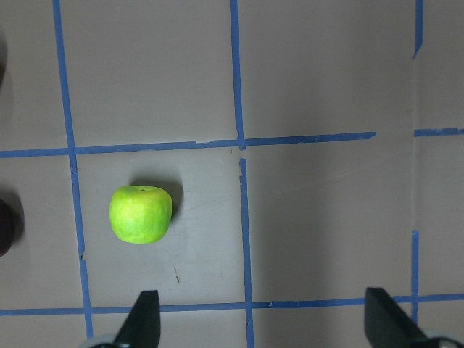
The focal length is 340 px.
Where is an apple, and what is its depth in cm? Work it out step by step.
Pixel: (141, 209)
Endpoints: (109, 214), (171, 214)
Apparent size = 171 - 109 = 62 px
Real size ~ 7.6 cm
Depth = focal length * real size / apparent size = 340 * 7.6 / 62 = 41.7 cm
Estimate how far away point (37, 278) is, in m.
0.50
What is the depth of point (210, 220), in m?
0.48
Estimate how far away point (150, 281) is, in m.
0.49
